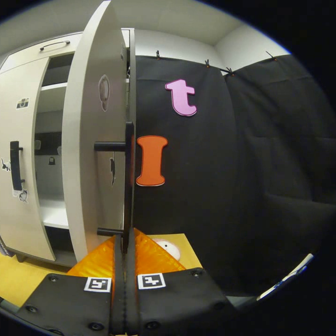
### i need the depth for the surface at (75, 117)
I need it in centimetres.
9.0 cm

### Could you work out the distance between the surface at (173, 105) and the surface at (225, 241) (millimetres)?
1176 mm

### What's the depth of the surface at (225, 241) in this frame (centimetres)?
100.2 cm

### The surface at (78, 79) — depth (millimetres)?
84 mm

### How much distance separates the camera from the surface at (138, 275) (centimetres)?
6.3 cm

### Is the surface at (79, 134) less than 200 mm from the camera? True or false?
true

